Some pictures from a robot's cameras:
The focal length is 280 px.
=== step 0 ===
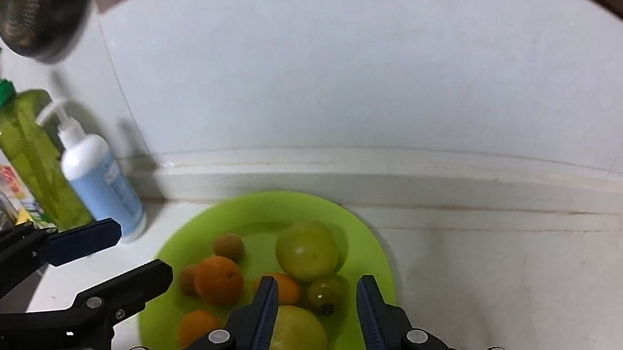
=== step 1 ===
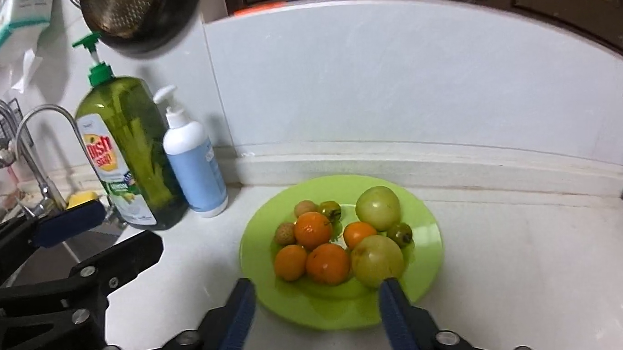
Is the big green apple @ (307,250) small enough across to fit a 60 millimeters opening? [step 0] Yep
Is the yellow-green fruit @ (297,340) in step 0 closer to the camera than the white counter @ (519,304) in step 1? Yep
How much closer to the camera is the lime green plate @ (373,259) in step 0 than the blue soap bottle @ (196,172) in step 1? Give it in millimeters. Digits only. 104
